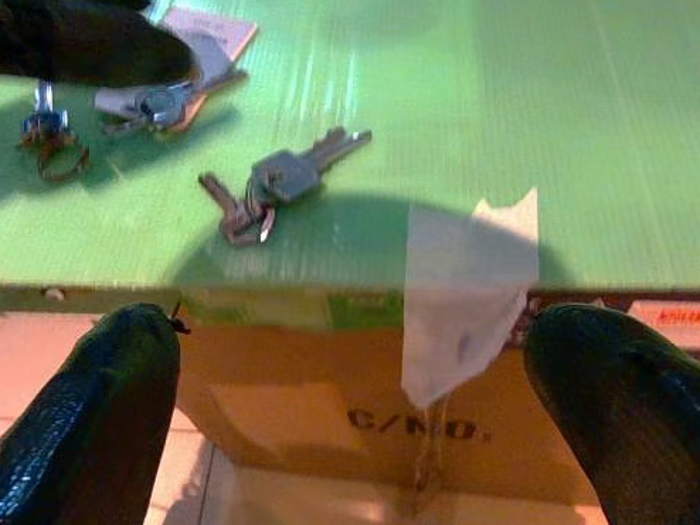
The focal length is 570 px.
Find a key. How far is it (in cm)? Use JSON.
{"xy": [285, 175], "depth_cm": 21.3}
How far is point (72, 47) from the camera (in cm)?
19.2
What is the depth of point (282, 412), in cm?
50.2
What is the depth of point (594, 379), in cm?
8.1
